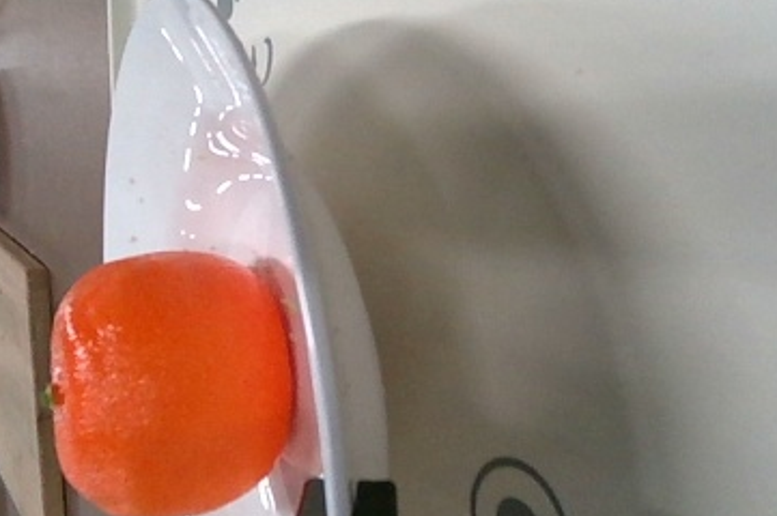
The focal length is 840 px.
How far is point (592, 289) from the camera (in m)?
0.162
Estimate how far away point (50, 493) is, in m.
0.614
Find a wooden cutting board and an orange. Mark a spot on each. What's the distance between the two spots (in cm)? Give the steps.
Wooden cutting board: at (11, 291), depth ≈ 63.2 cm
Orange: at (175, 385), depth ≈ 19.2 cm
Difference across the image ≈ 25.1 cm
Depth difference = 63.2 - 19.2 = 44.0 cm
Total distance = sqrt(difference across the image^2 + depth difference^2) = sqrt(25.1^2 + 44.0^2) = 50.7 cm
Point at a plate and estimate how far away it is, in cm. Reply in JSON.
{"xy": [199, 166], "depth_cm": 25.4}
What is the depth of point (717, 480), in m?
0.143
